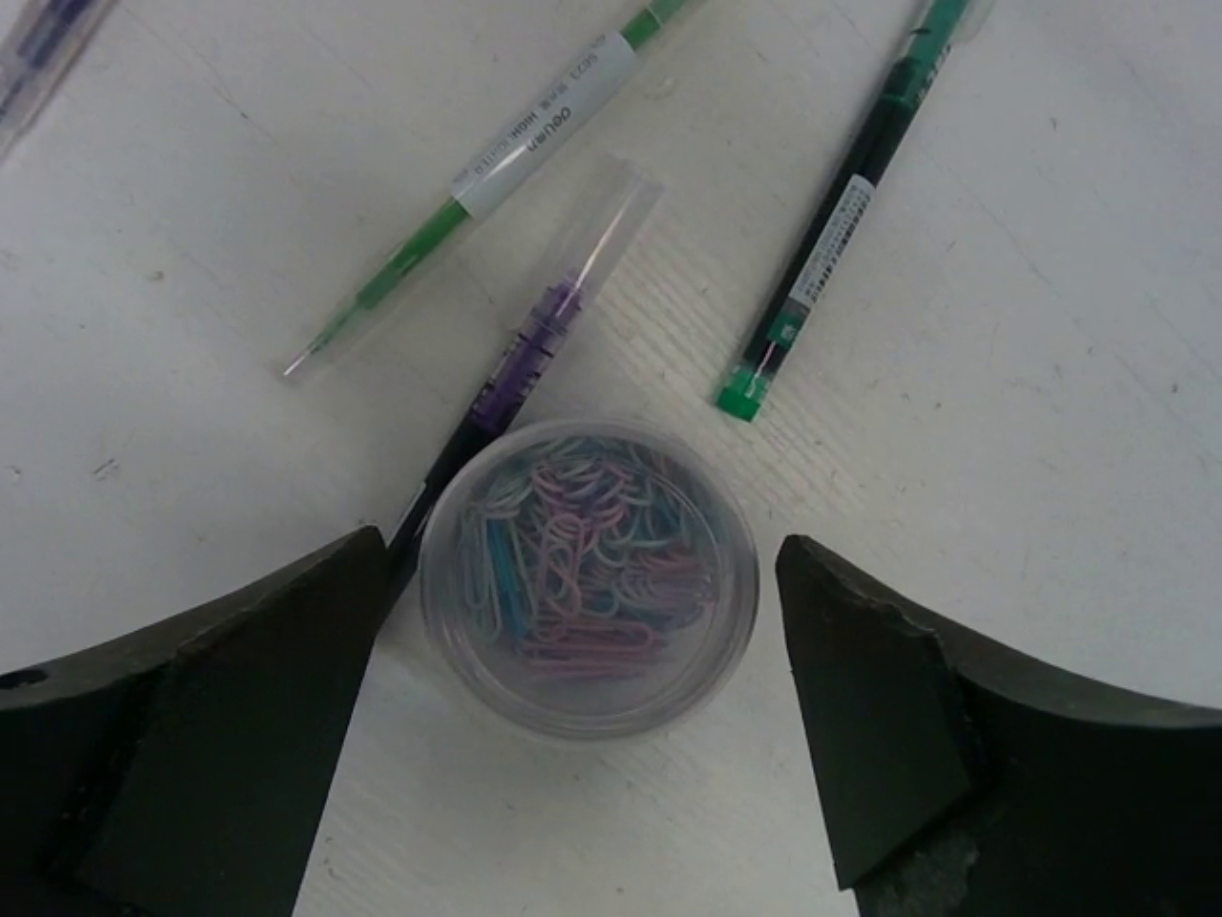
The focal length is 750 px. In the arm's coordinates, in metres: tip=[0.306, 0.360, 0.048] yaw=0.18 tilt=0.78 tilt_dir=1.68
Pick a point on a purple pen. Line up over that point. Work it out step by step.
Purple pen: at (512, 383)
Going straight down, the gripper lands at: (580, 552)
Gap right in the image ≈ -0.014 m
Gap up in the image ≈ 0.034 m
Image right, in the arm's axes = (cos(yaw), sin(yaw)) = (cos(0.18), sin(0.18)) = (0.984, 0.179)
Image up, in the arm's axes = (-sin(yaw), cos(yaw)) = (-0.179, 0.984)
Move = gap right × image right + gap up × image up = -0.014 × (0.984, 0.179) + 0.034 × (-0.179, 0.984) = (-0.020, 0.031) m
Goal = tip + move = (0.306, 0.360) + (-0.020, 0.031) = (0.286, 0.391) m
Distance to move = √((-0.020)² + 0.031²) = 0.037 m
Lined up to begin with (within 0.02 m)? 0.037 ≥ 0.02, so no
